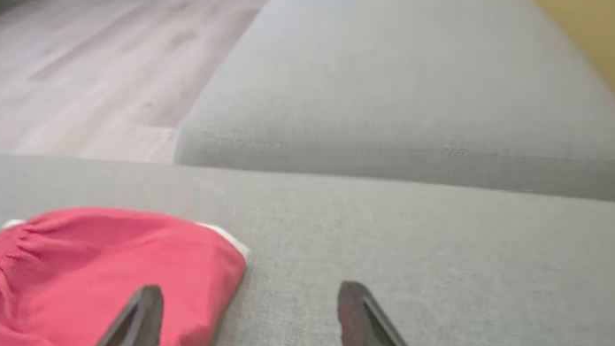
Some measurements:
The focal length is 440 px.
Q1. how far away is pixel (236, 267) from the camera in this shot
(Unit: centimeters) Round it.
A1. About 25 cm

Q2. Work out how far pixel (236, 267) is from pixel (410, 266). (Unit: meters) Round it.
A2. About 0.11 m

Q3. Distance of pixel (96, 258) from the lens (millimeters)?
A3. About 227 mm

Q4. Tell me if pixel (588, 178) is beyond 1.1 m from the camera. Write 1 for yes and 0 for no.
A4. 0

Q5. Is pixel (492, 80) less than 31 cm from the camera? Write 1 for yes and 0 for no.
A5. 0

